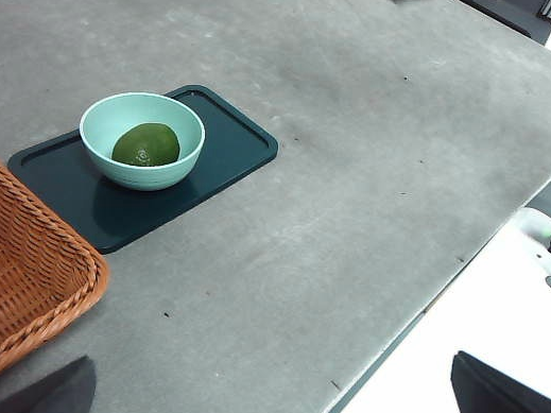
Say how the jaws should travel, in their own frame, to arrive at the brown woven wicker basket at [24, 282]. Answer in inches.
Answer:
Left by 8.4 inches, down by 3.8 inches, forward by 10.6 inches
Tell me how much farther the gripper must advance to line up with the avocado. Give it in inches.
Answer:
Around 15.4 inches
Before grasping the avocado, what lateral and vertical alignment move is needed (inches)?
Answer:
Left by 5.2 inches, up by 0.0 inches
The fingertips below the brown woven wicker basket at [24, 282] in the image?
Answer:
Yes
